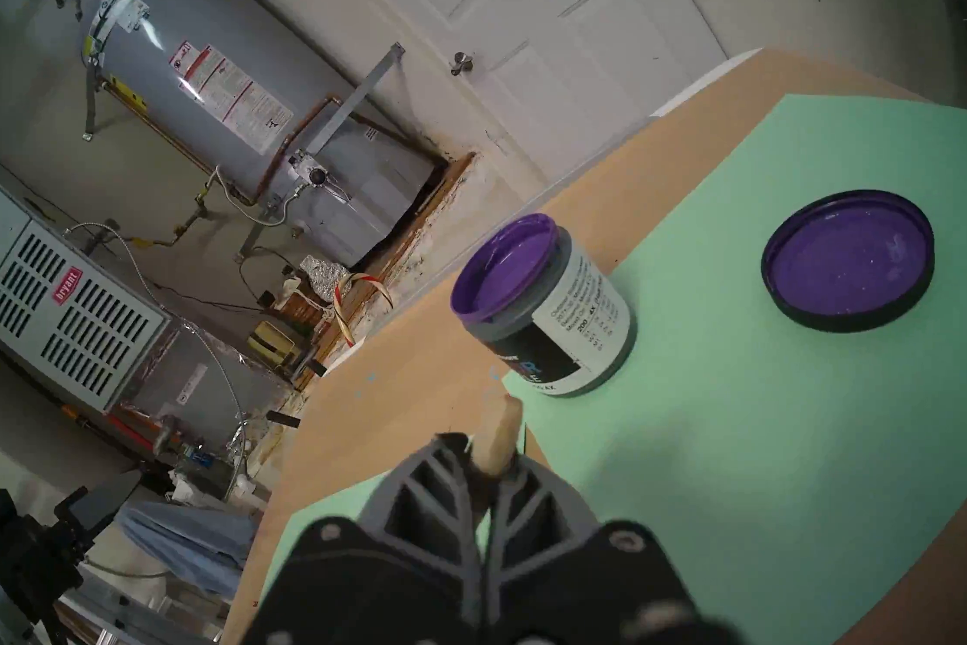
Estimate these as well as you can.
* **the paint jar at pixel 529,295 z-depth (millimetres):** 189
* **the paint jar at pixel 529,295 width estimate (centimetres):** 6.6
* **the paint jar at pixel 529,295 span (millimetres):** 102
